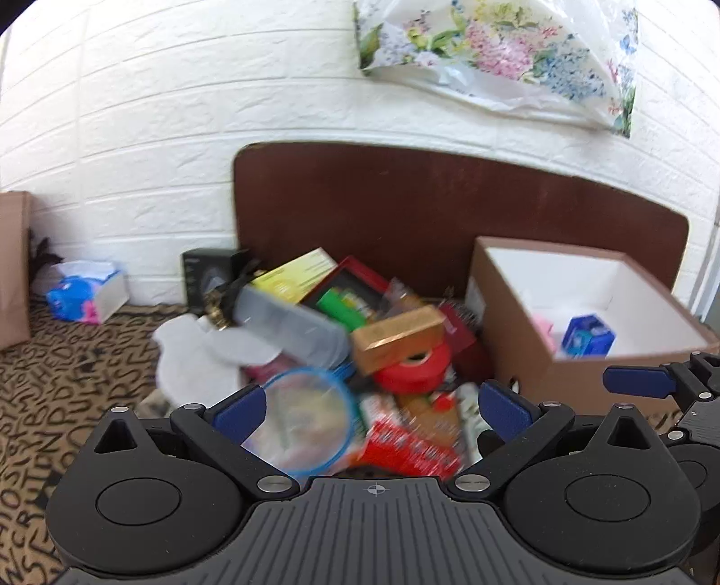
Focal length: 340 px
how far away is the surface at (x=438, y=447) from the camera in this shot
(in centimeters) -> 26.9
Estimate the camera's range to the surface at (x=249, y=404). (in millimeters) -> 120
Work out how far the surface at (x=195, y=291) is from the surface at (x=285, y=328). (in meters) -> 0.232
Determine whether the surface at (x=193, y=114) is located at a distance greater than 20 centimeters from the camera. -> Yes
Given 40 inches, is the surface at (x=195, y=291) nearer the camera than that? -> Yes
